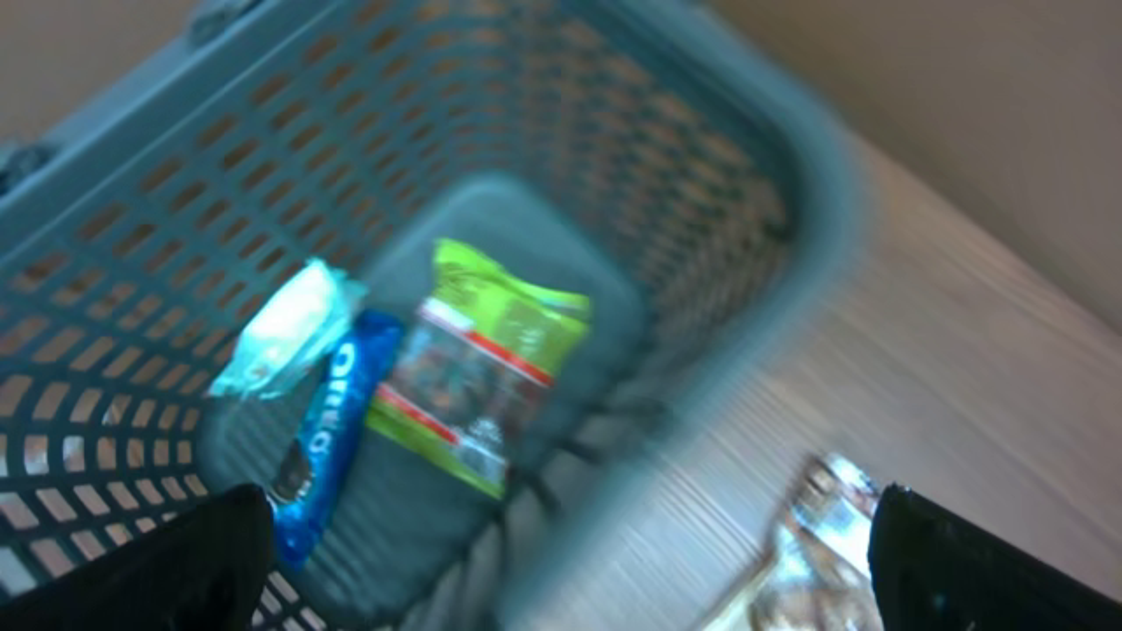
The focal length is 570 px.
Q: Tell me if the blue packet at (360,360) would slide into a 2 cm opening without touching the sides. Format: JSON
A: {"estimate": false}
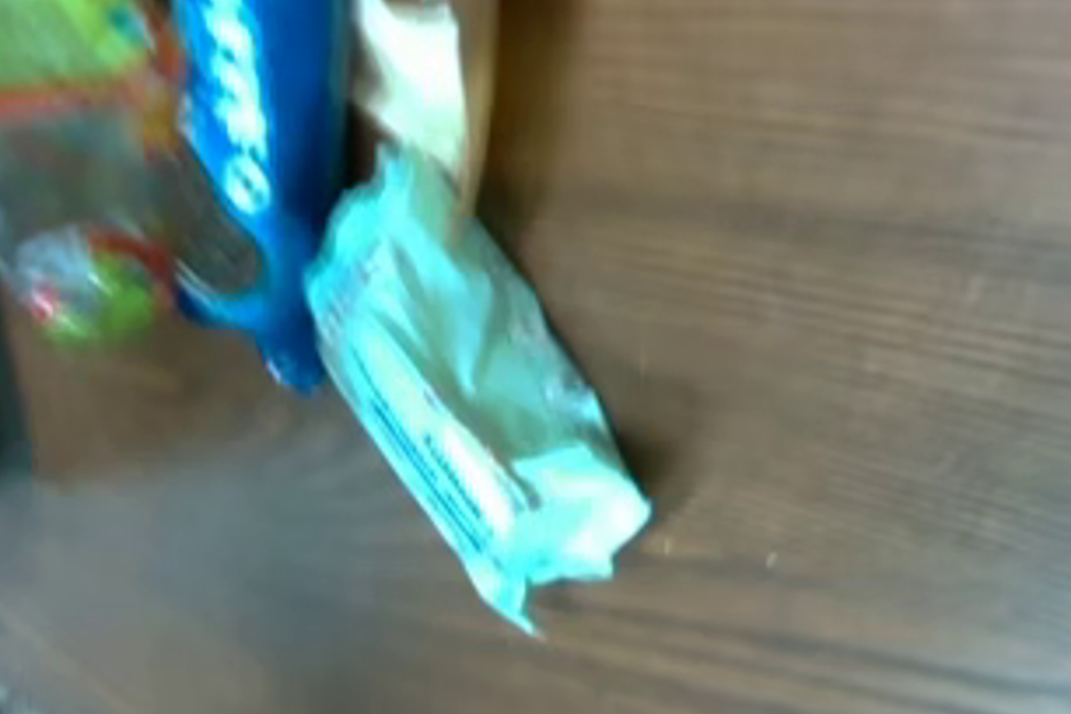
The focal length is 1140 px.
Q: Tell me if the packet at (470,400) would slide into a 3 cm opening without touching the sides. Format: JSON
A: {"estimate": false}
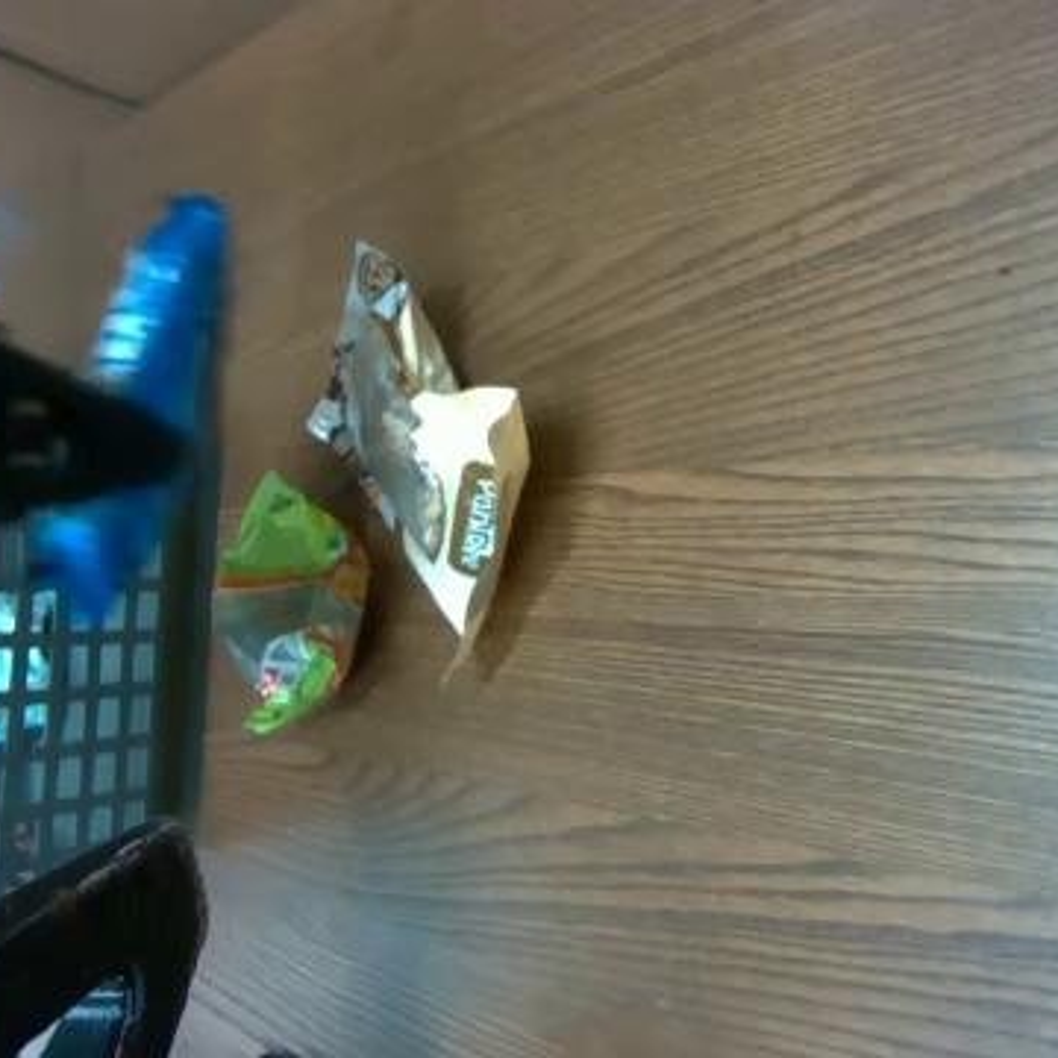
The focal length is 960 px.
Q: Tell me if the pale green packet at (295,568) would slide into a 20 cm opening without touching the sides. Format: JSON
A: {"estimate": true}
